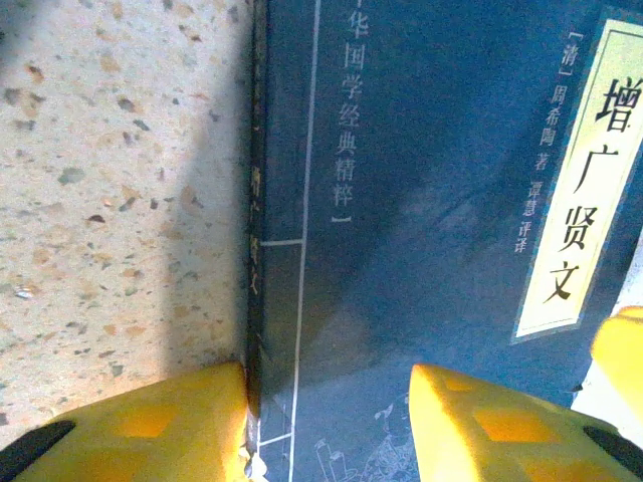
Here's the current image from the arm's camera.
Can you tell how much farther the camera is from the spot at pixel (468, 202) than from the spot at pixel (139, 239) in inches? Leave out the unit.
0.9

Is it the case that the spot at pixel (414, 340) lies farther from the camera than the spot at pixel (83, 258)?
Yes

Less than 2 in between the lens and the spot at pixel (524, 74)?
No

Checking: how far is the spot at pixel (440, 299) from my camera right now in inches? Leave out the unit.
4.0

In the actual world, the spot at pixel (83, 258) is how far from the spot at pixel (524, 74) in inches? Leave out the unit.
4.0

How far off is the spot at pixel (468, 202) from the spot at pixel (440, 299) in inches? Leave out the unit.
1.0

Please verify whether the lens is less than 2 in from the spot at pixel (556, 197).
No

